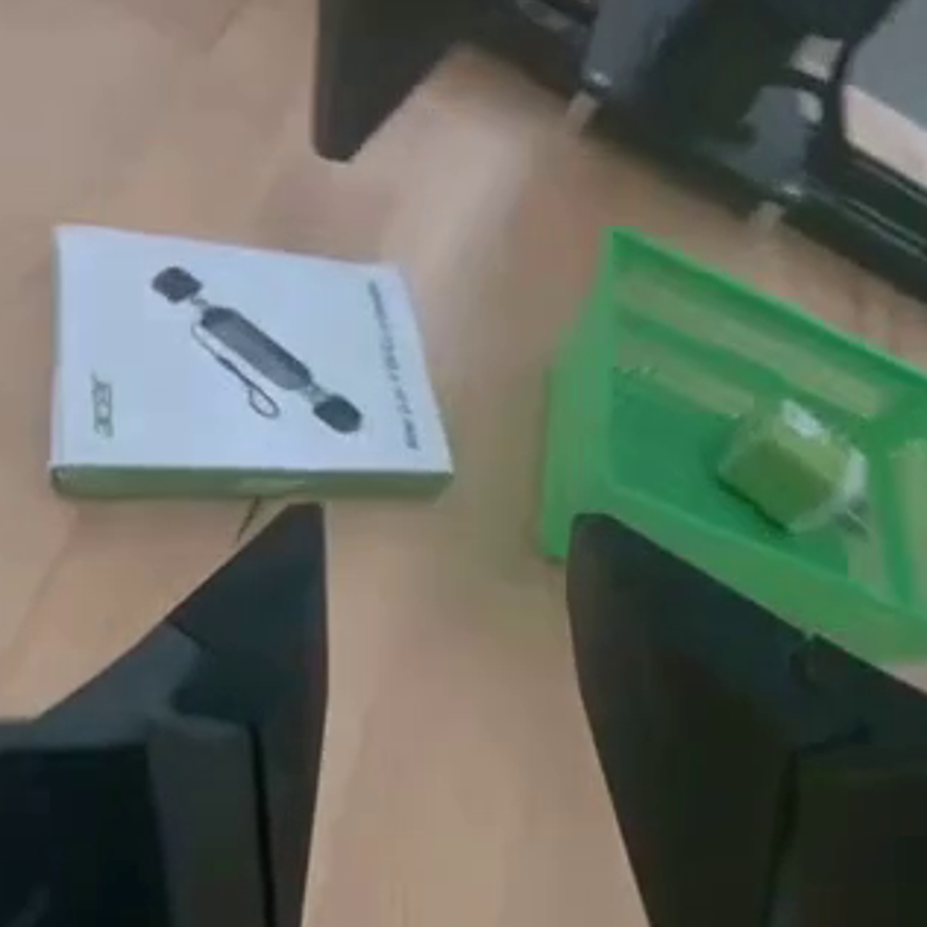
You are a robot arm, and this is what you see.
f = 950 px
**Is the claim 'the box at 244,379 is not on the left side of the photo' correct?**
no

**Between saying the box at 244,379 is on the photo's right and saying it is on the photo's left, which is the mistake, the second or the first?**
the first

